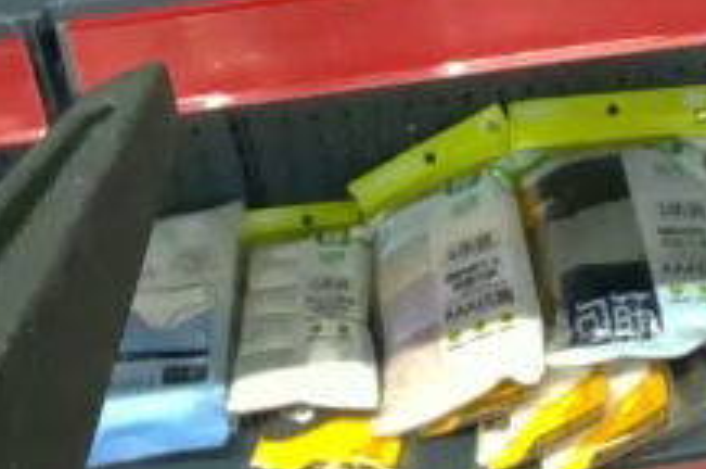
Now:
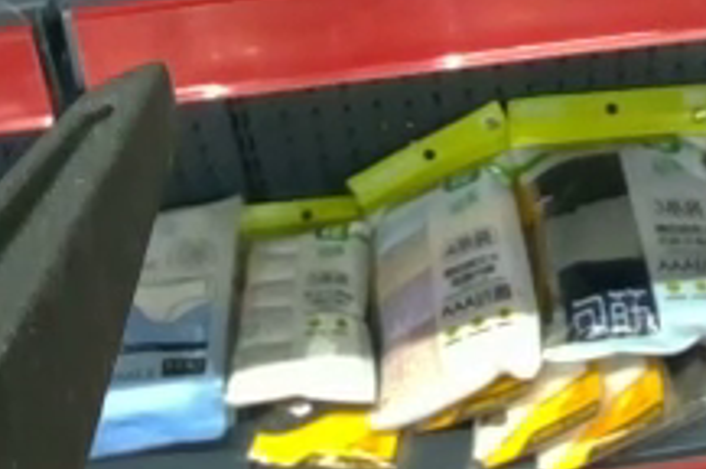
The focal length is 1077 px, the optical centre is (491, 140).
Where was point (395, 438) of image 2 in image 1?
[398, 444]
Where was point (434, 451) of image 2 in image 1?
[437, 457]
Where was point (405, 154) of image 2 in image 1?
[405, 158]
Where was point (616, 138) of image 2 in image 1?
[617, 140]
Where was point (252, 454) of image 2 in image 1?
[254, 461]
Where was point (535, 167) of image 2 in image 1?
[536, 170]
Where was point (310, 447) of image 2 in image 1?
[313, 454]
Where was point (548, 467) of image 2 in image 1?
out of view
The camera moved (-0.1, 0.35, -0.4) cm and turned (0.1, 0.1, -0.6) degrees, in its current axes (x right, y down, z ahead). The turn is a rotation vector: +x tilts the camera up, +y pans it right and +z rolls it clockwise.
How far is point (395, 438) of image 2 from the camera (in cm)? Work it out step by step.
Match in image 1: (398, 444)
Lens distortion: small
Corrected for the turn = (398, 444) rotated by (-0.1, -0.1, 0.6) degrees = (393, 445)
Shift in y = 445 - 438 = 7 px, too small to triangulate
Estimated depth ≈ 72.3 cm
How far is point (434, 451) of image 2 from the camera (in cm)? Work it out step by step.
Match in image 1: (437, 457)
Lens distortion: small
Corrected for the turn = (437, 457) rotated by (-0.1, -0.1, 0.6) degrees = (432, 458)
Shift in y = 458 - 451 = 7 px, too small to triangulate
Estimated depth ≈ 72.4 cm
